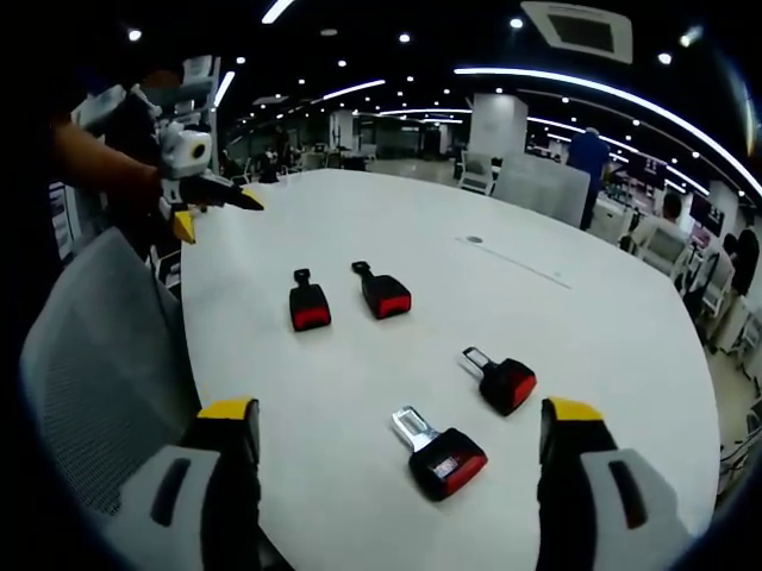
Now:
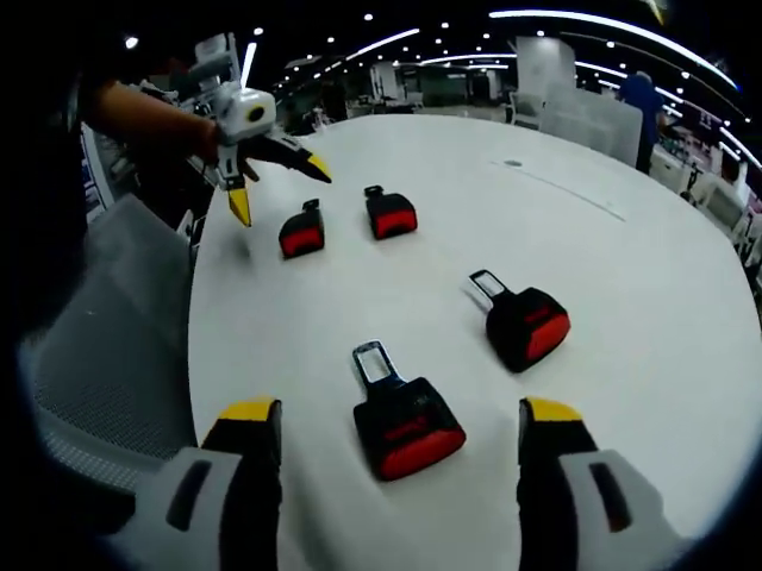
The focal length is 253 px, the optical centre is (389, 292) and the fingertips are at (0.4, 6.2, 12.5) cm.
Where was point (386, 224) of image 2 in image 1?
[387, 306]
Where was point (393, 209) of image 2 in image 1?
[393, 294]
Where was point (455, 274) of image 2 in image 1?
[448, 350]
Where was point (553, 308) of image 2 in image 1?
[525, 371]
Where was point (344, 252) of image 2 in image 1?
[351, 329]
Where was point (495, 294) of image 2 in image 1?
[483, 365]
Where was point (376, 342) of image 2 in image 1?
[409, 406]
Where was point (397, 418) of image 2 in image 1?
[438, 456]
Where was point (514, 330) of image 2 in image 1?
[502, 389]
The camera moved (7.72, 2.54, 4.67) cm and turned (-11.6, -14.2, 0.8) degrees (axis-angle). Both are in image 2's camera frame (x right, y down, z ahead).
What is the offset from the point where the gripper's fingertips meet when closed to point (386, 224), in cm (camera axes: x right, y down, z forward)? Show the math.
Same point in image 1: (387, 306)
Lens distortion: small
With the camera's turn undone = (387, 306) rotated by (11.6, 14.2, -0.8) degrees = (451, 253)
Shift in x = 451 − 386 = 65 px
Pixels from centre = 451 − 389 = 62 px
Depth = (focal length × move right − pixels from centre × move ahead) ÷ shift = (253 × 7.72 − 62 × 4.67) ÷ 65 = (1953.16 − 289.54) ÷ 65 = 1663.62 ÷ 65 = 25.6 cm
Right of the camera ≈ -0.4 cm
Down from the camera ≈ -7.1 cm
From the fingertips = (right, down, depth) − fingertips = (-0.4, -7.1, 25.6) − (0.4, 6.2, 12.5) = (-0.8, -13.3, 13.1) cm
If I closed now, would that point be between the fingertips? no
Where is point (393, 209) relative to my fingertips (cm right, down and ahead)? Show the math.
Same point in image 1: (393, 294)
Lens distortion: small
With the camera's turn undone = (393, 294) rotated by (11.6, 14.2, -0.8) degrees = (458, 240)
Shift in x = 458 − 393 = 65 px
Pixels from centre = 458 − 389 = 69 px
Depth = (focal length × move right − pixels from centre × move ahead) ÷ shift = (253 × 7.72 − 69 × 4.67) ÷ 65 = (1953.16 − 322.23) ÷ 65 = 1630.93 ÷ 65 = 25.1 cm
Right of the camera ≈ 0.4 cm
Down from the camera ≈ -8.5 cm
From the fingertips = (right, down, depth) − fingertips = (0.4, -8.5, 25.1) − (0.4, 6.2, 12.5) = (0.0, -14.7, 12.6) cm
If I closed now, would that point be between the fingertips? no
